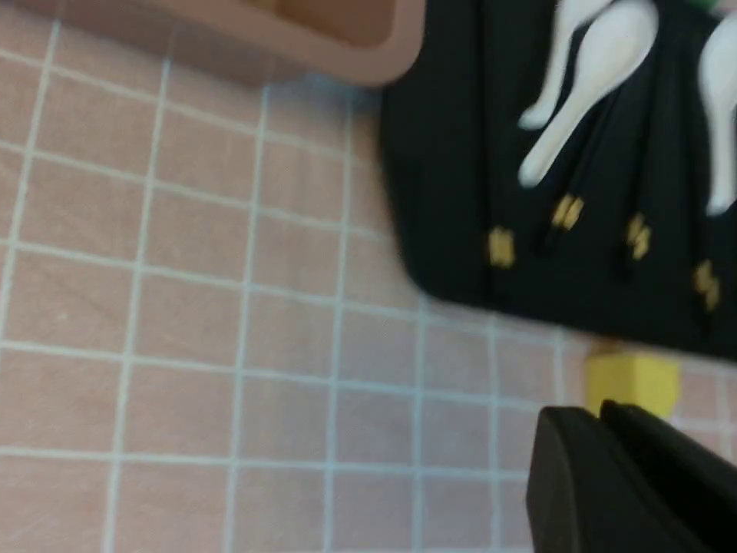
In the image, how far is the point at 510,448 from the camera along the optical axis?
1.226 ft

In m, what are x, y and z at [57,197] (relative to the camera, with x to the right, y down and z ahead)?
(-0.125, -0.032, 0.272)

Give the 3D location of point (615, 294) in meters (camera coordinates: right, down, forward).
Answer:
(0.150, 0.011, 0.436)

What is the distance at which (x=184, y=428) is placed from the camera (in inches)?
11.11

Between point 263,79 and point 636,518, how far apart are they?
271 mm

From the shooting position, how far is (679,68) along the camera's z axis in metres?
0.523

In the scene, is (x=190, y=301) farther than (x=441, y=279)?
No

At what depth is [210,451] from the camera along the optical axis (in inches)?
11.28

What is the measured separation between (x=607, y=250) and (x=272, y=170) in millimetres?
225

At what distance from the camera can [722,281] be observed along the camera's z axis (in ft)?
1.623

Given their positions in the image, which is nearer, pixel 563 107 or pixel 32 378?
pixel 32 378

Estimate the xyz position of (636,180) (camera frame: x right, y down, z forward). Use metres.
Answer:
(0.175, -0.063, 0.468)

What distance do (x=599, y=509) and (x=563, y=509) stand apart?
0.016 meters

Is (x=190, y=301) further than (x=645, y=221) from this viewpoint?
No

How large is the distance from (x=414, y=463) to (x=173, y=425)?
0.122 meters

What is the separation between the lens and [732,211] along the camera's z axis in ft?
1.709

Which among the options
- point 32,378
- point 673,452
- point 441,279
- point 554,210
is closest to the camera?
point 673,452

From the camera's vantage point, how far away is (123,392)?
0.272 meters

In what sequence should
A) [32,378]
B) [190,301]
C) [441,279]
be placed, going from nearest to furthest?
1. [32,378]
2. [190,301]
3. [441,279]

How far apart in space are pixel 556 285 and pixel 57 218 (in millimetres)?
274

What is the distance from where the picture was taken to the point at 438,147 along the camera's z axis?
1.270 feet

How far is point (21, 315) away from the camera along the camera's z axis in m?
0.256

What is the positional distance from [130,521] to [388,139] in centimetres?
20.3
